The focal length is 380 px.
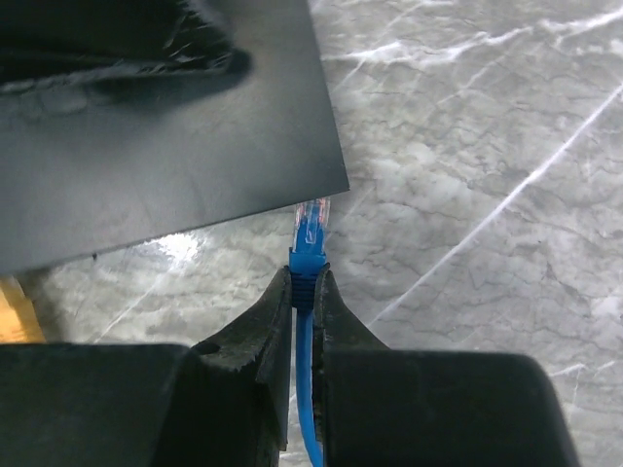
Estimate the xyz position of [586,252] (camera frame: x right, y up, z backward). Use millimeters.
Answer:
(114, -9, -162)

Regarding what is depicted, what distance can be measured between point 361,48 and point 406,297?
0.099 m

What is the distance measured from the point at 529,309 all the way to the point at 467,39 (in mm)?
114

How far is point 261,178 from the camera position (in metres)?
0.126

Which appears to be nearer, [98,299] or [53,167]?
[53,167]

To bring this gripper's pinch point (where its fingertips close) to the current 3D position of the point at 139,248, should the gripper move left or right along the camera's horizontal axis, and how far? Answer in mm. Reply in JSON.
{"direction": "left", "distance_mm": 65}

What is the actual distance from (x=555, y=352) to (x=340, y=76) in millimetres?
151

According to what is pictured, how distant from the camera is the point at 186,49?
0.093 metres

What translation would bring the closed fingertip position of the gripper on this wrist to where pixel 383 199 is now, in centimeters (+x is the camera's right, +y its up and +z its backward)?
(3.1, 3.1, -0.3)

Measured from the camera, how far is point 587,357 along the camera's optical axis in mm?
171

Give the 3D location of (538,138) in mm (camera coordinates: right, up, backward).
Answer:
(88, 37, -151)

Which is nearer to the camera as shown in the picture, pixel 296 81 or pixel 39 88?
pixel 39 88

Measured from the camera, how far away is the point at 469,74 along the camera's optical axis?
0.475ft

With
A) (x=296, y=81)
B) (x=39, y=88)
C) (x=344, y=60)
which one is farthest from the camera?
(x=344, y=60)

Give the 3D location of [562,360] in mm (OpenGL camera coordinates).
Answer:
(110, -58, -171)

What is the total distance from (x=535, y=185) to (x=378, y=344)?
0.116 meters

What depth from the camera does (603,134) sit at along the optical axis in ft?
0.501

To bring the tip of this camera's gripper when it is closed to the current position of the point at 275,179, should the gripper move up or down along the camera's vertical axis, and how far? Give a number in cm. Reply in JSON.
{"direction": "up", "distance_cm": 3.5}

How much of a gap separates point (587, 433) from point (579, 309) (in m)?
0.064

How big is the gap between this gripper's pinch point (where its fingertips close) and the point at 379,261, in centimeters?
3.1

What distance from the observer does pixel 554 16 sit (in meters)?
0.143

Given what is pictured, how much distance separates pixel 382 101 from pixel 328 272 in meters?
0.068

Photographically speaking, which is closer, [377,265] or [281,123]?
[281,123]

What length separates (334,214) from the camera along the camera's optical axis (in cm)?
15.2

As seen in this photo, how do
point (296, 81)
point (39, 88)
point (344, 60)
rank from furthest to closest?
point (344, 60) → point (296, 81) → point (39, 88)

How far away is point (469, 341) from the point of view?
0.545 feet

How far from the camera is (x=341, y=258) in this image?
0.509 ft
